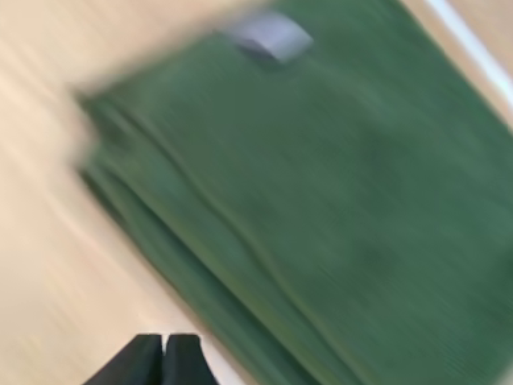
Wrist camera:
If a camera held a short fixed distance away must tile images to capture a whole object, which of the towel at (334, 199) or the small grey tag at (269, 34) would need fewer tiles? the small grey tag
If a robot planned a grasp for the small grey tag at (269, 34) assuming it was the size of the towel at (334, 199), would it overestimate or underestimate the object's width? overestimate
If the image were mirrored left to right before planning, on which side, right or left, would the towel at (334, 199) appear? left
